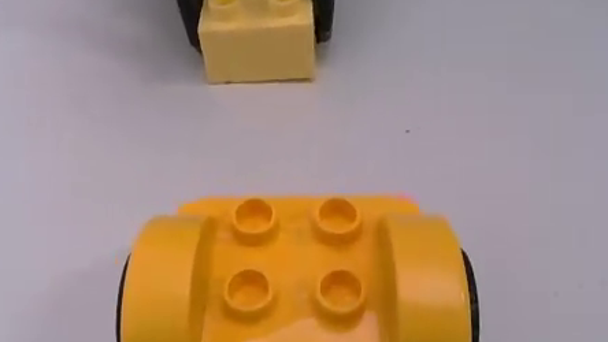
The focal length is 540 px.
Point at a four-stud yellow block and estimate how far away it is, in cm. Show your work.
Location: (258, 15)
Edge pixels: (199, 23), (313, 16)
Span in pixels = √((313 - 199)² + (23 - 16)²) = 114 px
Real span ≈ 3.2 cm
Distance = focal length · real span / span in pixels = 540 · 3.2 / 114 = 15.2 cm
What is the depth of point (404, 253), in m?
0.087
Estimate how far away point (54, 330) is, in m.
0.116
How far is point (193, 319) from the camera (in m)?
0.086
